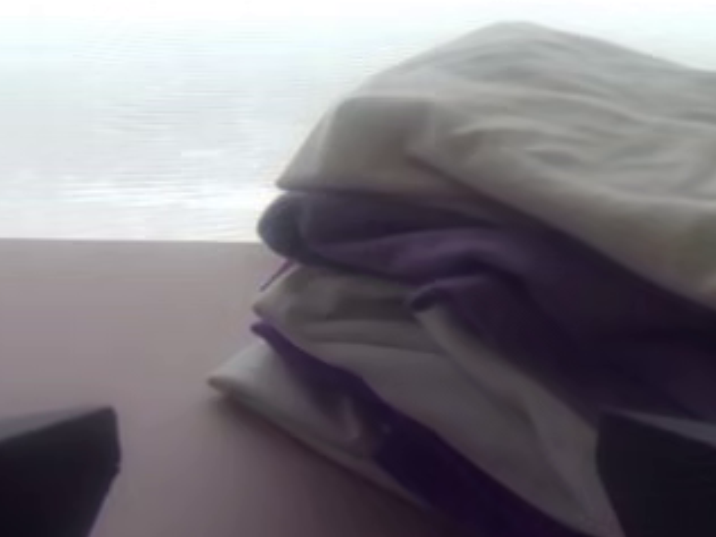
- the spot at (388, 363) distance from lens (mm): 265
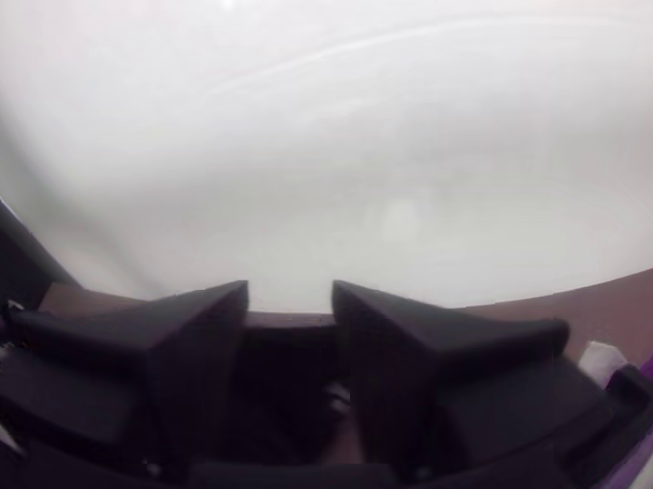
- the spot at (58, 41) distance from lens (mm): 234
